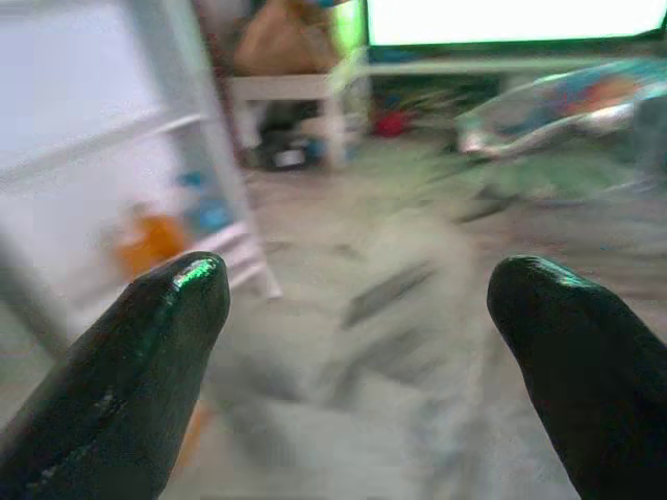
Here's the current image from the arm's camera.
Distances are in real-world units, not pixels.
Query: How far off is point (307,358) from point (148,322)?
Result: About 98.5 centimeters.
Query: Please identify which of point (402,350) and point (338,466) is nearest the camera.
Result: Should be point (338,466).
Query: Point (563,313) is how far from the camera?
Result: The camera is 7.5 centimeters from point (563,313).
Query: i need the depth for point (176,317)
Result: Estimated at 7.2 centimeters.
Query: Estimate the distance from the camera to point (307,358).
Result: Roughly 101.8 centimeters from the viewpoint.
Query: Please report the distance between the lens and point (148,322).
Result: 6.7 centimeters, roughly.
